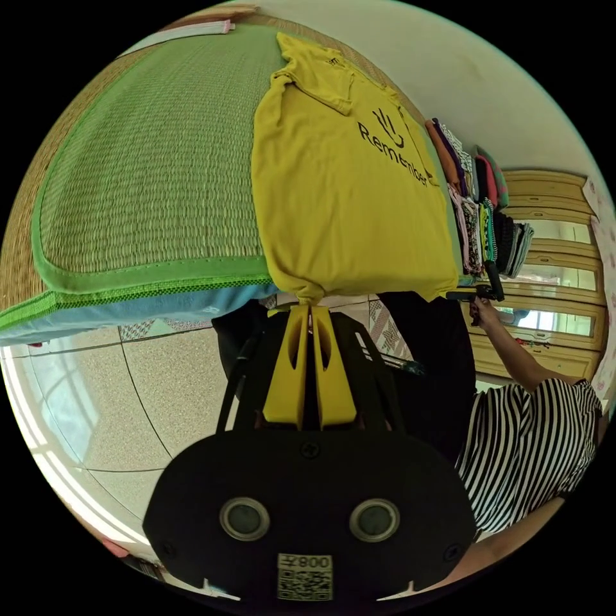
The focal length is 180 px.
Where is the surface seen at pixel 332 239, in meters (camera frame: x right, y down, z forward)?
(0.026, -0.083, 0.194)

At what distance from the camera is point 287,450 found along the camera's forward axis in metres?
0.046

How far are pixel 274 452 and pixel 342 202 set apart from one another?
0.252m

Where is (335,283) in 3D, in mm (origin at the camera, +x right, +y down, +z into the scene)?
(31, -33, 206)

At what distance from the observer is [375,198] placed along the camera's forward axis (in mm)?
251

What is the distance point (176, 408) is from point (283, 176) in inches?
35.99

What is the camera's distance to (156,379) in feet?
1.788

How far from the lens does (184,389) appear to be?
622 mm

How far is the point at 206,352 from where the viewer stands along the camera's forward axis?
677 millimetres

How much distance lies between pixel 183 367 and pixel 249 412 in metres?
0.774

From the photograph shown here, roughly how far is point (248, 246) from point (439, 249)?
56.5cm

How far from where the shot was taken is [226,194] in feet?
0.423

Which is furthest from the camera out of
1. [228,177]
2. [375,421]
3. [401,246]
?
[401,246]

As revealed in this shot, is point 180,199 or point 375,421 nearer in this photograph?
point 375,421

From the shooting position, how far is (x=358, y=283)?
237 millimetres

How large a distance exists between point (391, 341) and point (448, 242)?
1.110 metres

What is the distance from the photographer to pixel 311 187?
176 millimetres

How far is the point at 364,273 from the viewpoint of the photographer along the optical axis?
0.750ft

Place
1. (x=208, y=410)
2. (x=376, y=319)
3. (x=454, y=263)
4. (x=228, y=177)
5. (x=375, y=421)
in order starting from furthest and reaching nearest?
(x=376, y=319), (x=208, y=410), (x=454, y=263), (x=228, y=177), (x=375, y=421)

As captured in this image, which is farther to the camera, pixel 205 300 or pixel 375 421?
pixel 205 300

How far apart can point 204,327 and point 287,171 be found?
0.688 meters

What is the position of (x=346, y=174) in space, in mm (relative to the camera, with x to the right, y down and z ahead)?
(54, -200, 213)

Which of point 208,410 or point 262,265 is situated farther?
point 208,410
